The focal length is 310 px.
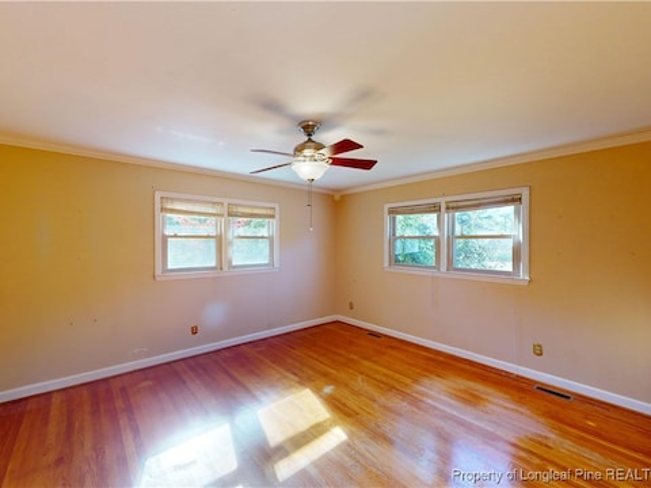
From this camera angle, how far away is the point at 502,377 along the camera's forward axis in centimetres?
364

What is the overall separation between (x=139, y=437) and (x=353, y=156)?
10.8 ft

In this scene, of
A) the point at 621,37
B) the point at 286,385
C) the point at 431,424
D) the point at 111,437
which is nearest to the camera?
the point at 621,37

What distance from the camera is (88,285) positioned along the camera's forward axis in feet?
9.90

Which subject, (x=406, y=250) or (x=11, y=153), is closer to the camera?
(x=11, y=153)

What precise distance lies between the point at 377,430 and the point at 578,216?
9.41 ft

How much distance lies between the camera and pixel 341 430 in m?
2.50

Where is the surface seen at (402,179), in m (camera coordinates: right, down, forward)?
(1.10, -0.97, 4.74)

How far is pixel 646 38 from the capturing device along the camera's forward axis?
1618mm

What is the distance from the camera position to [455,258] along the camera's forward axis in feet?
14.3

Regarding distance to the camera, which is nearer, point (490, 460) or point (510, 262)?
point (490, 460)

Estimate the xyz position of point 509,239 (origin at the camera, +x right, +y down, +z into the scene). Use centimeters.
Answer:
(212, -6, 386)

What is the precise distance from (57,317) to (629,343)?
548 centimetres

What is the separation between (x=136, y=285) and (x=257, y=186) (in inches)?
83.8

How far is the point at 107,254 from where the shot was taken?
3.14 m

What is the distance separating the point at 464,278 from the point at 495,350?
2.96 feet

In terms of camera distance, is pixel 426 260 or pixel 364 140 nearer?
pixel 364 140

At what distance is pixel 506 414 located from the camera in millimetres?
2884

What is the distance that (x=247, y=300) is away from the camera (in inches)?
174

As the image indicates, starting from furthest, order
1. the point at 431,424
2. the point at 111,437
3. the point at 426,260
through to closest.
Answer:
1. the point at 426,260
2. the point at 431,424
3. the point at 111,437

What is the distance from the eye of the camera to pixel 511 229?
3822 millimetres

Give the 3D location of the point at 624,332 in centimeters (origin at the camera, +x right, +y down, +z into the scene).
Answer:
(271, 82, 315)

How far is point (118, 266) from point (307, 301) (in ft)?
9.81
